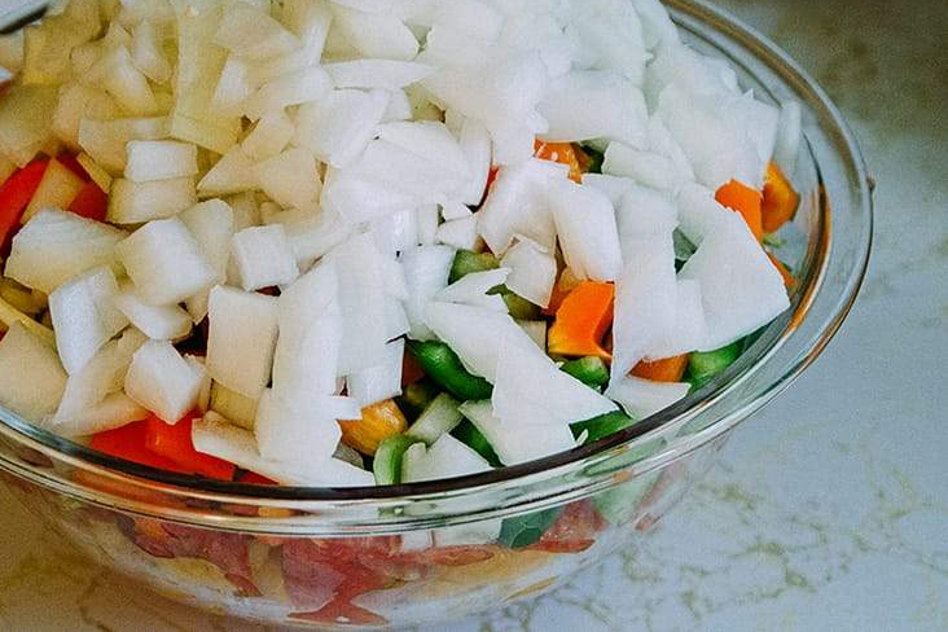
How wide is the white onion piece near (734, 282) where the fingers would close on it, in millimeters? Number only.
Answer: 22
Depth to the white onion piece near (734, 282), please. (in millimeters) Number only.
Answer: 439
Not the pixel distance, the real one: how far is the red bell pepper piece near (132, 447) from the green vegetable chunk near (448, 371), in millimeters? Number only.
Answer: 70
